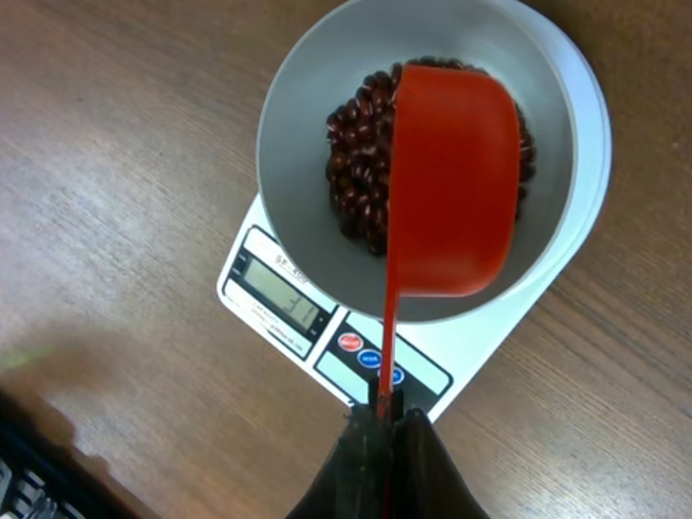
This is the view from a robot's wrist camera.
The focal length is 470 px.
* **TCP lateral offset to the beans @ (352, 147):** left by 2.1 centimeters
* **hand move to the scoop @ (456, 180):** right by 1.3 centimeters / up by 4.5 centimeters / forward by 2.5 centimeters
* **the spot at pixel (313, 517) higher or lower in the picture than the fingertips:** lower
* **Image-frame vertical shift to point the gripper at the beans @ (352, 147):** up
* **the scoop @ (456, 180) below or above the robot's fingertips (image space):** above
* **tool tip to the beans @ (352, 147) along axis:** 13.8 centimeters
